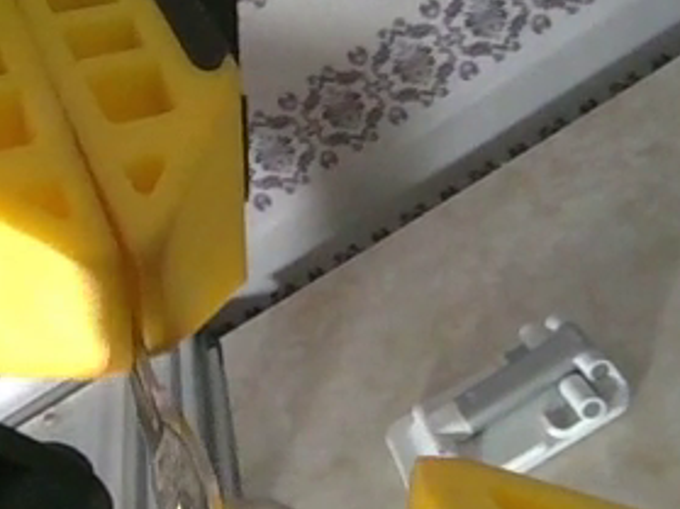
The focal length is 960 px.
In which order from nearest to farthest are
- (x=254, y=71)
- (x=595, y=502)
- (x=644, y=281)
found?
(x=595, y=502) < (x=644, y=281) < (x=254, y=71)

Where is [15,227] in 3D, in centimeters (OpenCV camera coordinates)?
(-3.5, -0.3, 10.1)

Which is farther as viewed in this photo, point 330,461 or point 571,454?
point 330,461

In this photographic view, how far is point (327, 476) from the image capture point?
0.536 meters

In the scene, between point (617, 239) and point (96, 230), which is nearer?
point (96, 230)

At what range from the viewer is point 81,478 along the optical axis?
1.419 ft

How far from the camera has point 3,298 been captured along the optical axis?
10.7 centimetres

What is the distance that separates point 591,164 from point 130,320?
549mm

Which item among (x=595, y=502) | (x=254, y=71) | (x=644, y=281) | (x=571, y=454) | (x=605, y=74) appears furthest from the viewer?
(x=605, y=74)

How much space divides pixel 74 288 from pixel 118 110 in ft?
0.093

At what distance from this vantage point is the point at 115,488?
62.6 cm

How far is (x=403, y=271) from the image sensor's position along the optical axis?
2.103 feet

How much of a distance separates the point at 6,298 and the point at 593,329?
0.442 metres

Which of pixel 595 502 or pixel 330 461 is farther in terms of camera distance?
pixel 330 461

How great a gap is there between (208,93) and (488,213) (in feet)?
1.744

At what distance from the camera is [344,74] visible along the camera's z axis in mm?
695

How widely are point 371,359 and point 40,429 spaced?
0.296m

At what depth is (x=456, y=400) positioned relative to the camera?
0.489 meters

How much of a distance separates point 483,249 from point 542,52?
184 millimetres

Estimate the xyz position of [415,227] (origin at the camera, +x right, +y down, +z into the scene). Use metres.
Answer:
(0.049, -0.019, 0.673)

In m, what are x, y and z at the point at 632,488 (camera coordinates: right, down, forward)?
(0.119, 0.096, 0.437)

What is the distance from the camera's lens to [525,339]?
0.506m

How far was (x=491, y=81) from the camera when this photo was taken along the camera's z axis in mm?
718
